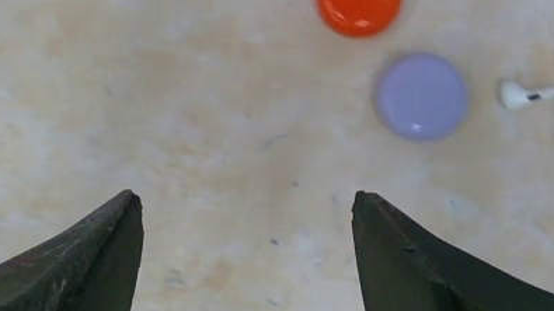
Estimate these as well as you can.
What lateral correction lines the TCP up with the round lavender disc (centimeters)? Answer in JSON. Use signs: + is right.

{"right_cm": 9.0}

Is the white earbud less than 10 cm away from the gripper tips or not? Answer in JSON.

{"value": false}

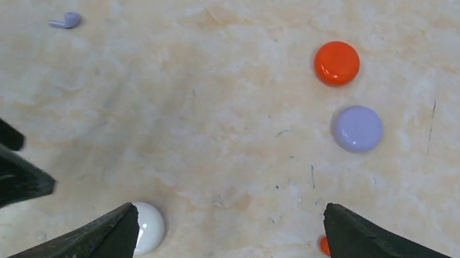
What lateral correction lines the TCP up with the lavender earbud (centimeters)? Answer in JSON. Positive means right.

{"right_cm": -17.8}

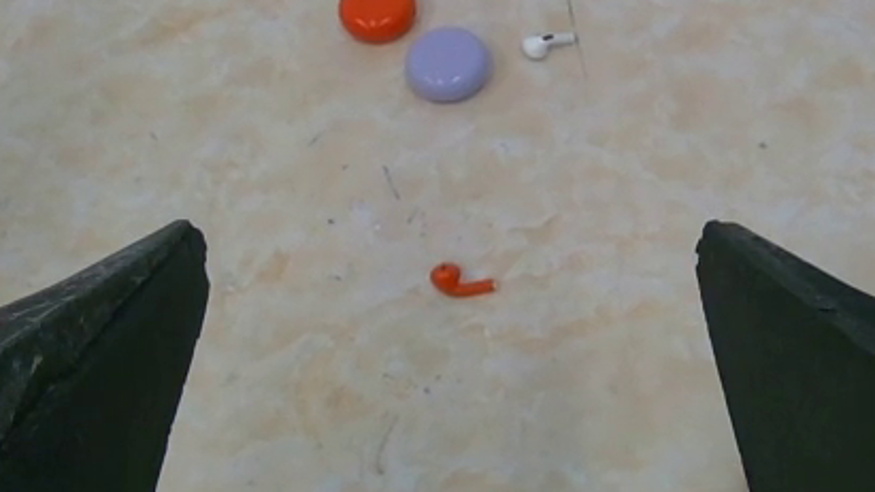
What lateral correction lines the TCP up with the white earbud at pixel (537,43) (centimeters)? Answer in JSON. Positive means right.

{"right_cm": 4.0}

